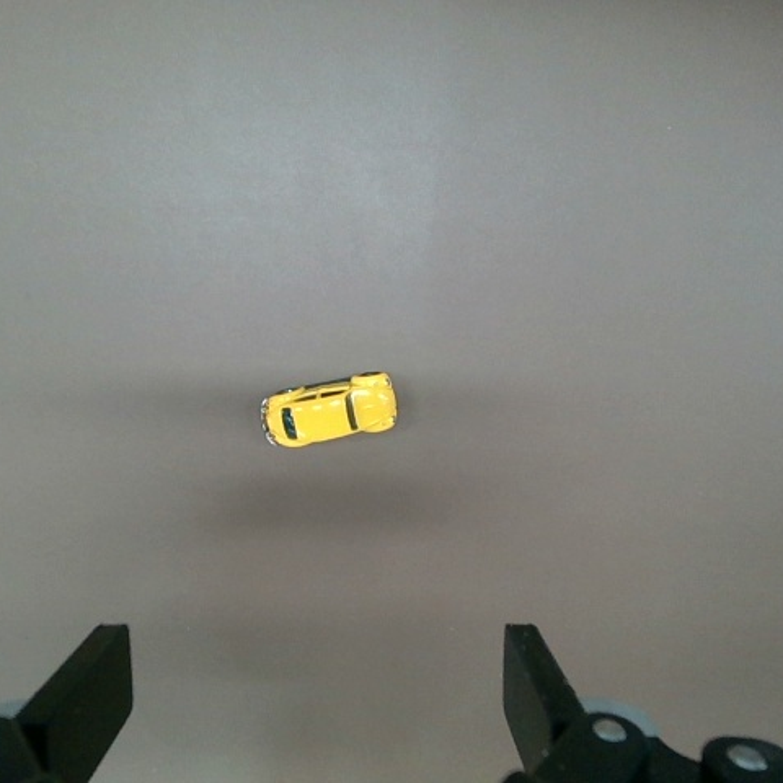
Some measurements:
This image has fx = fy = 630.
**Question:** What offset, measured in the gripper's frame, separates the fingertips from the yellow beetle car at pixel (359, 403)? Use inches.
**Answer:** 0.4 in right, 1.2 in up, 13.1 in forward

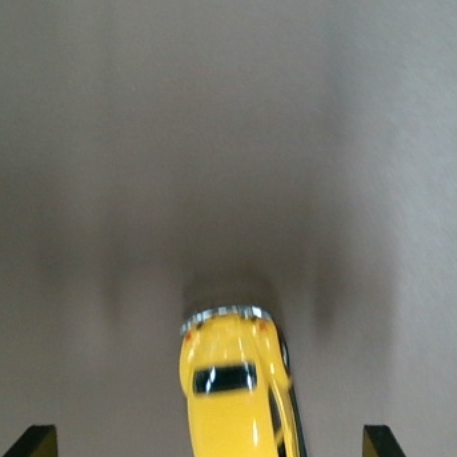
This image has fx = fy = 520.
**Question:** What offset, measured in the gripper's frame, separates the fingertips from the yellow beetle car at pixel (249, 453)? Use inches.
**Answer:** 0.5 in right, 1.0 in down, 1.4 in forward

